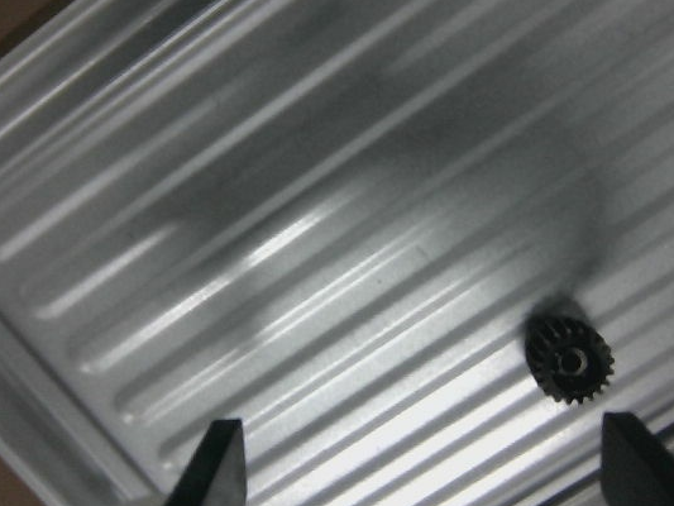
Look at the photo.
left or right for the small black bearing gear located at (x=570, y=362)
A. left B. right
B. right
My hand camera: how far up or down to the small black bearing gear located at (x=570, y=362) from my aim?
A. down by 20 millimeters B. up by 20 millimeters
B. up by 20 millimeters
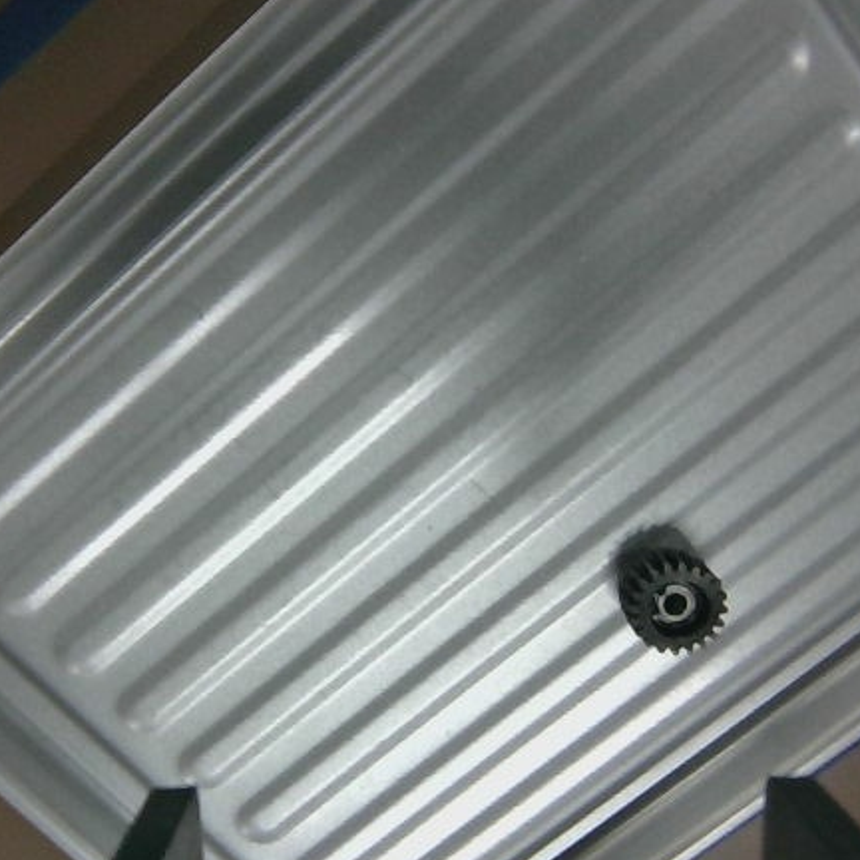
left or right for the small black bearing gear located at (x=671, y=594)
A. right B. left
A. right
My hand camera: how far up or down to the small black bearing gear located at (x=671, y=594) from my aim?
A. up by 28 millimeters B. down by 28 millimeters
A. up by 28 millimeters
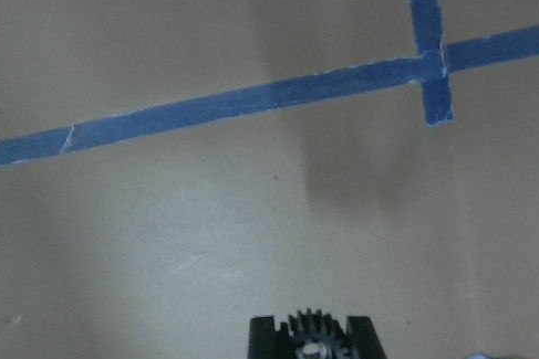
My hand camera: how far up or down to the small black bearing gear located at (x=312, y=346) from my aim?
Up by 8 millimeters.
